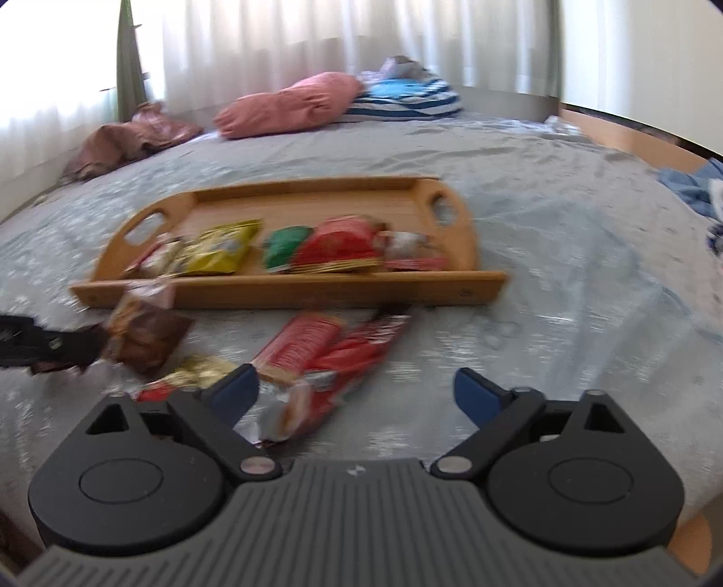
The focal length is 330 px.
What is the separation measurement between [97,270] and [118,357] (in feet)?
0.44

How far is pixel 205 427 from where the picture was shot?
6.7cm

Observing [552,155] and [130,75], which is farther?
[130,75]

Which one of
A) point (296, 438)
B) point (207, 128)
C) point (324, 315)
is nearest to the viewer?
point (296, 438)

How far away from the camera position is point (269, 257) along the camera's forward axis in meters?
0.25

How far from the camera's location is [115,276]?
0.27m

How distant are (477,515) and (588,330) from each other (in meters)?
0.20

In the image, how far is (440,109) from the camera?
1175 millimetres

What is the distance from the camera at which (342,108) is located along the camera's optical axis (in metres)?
1.09

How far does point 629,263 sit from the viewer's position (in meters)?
0.26

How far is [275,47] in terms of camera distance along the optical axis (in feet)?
4.41

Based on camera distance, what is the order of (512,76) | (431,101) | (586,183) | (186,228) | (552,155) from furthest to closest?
(512,76), (431,101), (552,155), (586,183), (186,228)

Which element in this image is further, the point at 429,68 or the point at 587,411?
the point at 429,68

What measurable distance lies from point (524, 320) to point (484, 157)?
0.53 meters

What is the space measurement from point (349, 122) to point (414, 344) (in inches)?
46.66

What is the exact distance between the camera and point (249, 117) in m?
1.02

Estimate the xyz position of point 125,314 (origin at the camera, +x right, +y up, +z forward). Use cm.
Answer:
(-16.2, -1.9, 19.5)

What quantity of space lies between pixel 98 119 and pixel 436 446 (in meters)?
1.94

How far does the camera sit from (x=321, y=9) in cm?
122.9

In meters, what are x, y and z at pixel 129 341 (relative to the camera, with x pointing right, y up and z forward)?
(-0.150, -0.036, 0.184)

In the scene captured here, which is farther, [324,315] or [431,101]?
[431,101]

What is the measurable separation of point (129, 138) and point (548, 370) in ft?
4.78

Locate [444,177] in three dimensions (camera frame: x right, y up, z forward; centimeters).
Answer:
(13.9, 17.7, 50.9)
